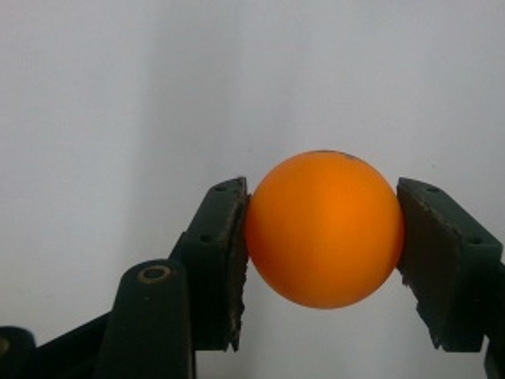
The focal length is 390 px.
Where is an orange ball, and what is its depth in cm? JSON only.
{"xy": [323, 224], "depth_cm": 7.7}
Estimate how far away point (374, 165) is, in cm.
26.5
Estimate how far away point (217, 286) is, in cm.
6.7
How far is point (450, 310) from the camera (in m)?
0.066
